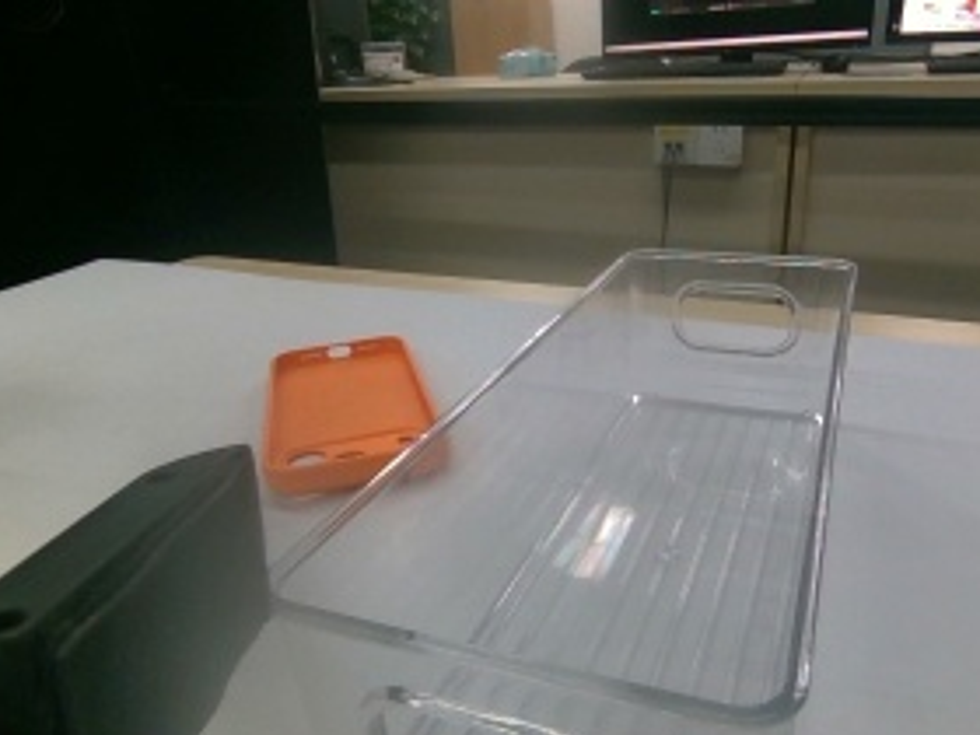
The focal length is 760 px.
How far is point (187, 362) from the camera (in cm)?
44.7
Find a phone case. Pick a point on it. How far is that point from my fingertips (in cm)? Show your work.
Where the fingertips would meet: at (622, 476), depth ≈ 11.2 cm
Phone case: at (348, 411), depth ≈ 37.5 cm
Ahead = object depth - fingertip depth = 37.5 - 11.2 = 26.3 cm
Right of the fingertips ≈ -11.4 cm
Down from the fingertips ≈ -1.3 cm
Straight-line distance = sqrt(ahead^2 + right^2 + down^2) = sqrt(26.3^2 + (-11.4)^2 + (-1.3)^2) = 28.7 cm
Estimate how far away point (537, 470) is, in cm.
26.7
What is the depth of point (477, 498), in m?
0.22
